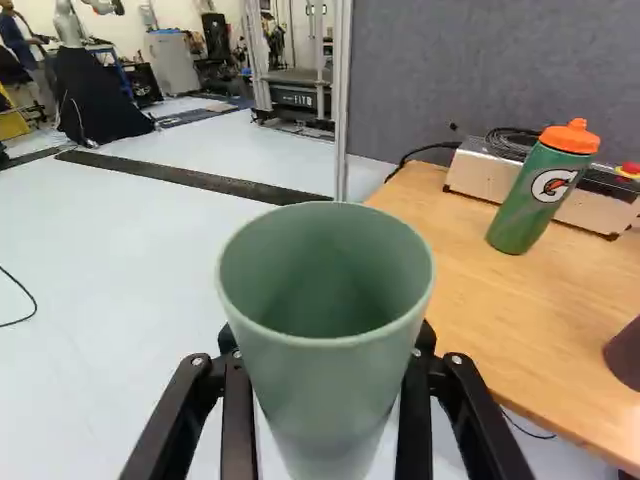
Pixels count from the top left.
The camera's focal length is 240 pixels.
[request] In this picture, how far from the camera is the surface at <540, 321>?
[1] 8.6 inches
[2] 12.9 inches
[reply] 2
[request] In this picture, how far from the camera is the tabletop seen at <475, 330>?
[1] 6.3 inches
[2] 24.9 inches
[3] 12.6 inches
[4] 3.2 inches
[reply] 3
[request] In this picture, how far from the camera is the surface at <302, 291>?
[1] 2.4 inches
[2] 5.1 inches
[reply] 2
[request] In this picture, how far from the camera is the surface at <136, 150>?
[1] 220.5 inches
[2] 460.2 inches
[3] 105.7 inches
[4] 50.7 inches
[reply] 3
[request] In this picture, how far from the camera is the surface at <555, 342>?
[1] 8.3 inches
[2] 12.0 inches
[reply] 2
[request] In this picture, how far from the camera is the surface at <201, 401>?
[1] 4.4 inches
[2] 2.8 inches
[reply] 1
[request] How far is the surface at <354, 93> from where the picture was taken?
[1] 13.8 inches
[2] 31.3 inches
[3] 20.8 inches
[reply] 2
